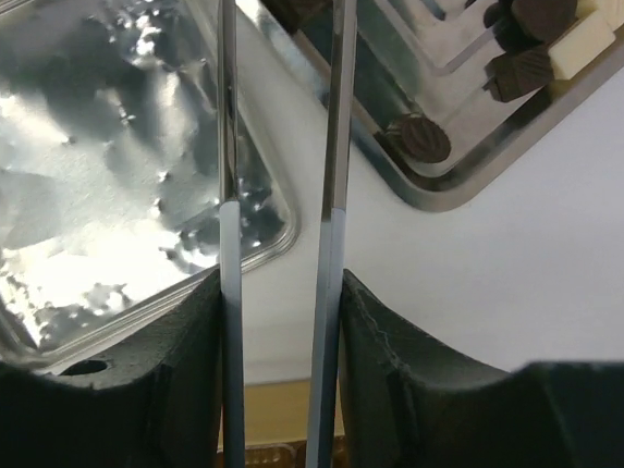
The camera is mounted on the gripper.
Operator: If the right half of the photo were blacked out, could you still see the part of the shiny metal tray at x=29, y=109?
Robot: yes
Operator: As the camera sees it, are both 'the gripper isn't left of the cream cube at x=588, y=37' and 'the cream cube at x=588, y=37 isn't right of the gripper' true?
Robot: no
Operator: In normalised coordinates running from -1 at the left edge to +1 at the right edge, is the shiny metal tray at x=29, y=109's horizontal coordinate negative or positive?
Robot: negative
